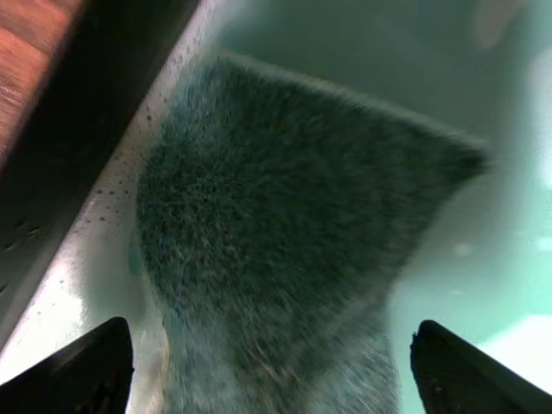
The spot at pixel <523, 143> has a depth from the camera of 11 centimeters.
Along the camera's viewing axis, the spot at pixel <227, 224> is 10 centimeters out.
The spot at pixel <62, 250> is at a depth of 10 centimeters.
The spot at pixel <316, 55> appears at a camera distance of 10 centimeters.
The range from the camera to the spot at pixel <178, 83> is 9 centimeters.
In this image, the depth of the spot at pixel <458, 131> is roughly 11 centimeters.
The distance separating the spot at pixel <175, 182> and the spot at pixel <316, 55> is roughly 5 centimeters.
